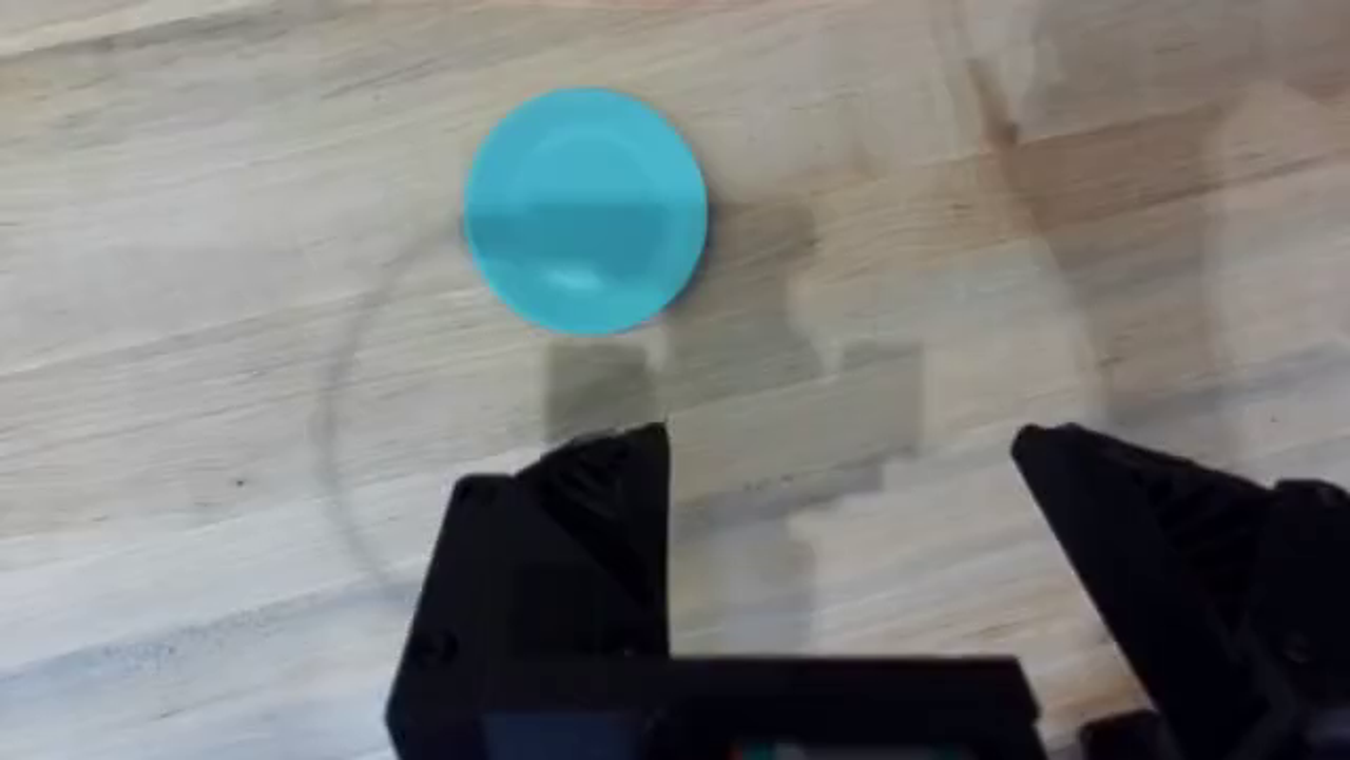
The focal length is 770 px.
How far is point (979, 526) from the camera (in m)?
0.41
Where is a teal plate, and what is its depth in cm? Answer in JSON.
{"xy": [587, 193], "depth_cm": 37.0}
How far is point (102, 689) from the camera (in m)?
0.39
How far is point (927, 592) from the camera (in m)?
0.41
